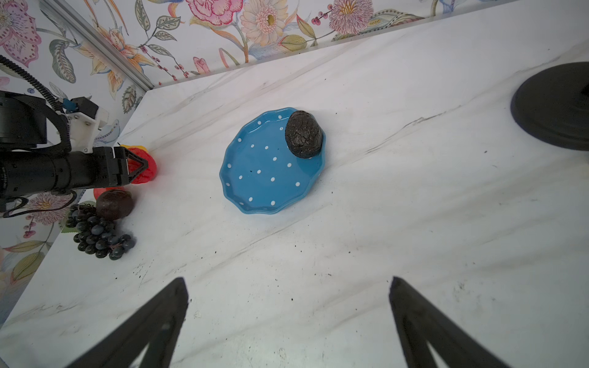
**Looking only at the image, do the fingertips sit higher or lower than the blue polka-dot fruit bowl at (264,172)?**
In the image, the fingertips appear lower than the blue polka-dot fruit bowl at (264,172).

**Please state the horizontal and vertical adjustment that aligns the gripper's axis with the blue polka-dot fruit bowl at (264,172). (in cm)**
It's 4.2 centimeters left and 6.6 centimeters down.

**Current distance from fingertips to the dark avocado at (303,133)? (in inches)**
approx 9.1 inches

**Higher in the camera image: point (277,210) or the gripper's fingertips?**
In the camera image, point (277,210) appears higher than the gripper's fingertips.

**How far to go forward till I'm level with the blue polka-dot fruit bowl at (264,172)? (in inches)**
Approx. 10.3 inches.

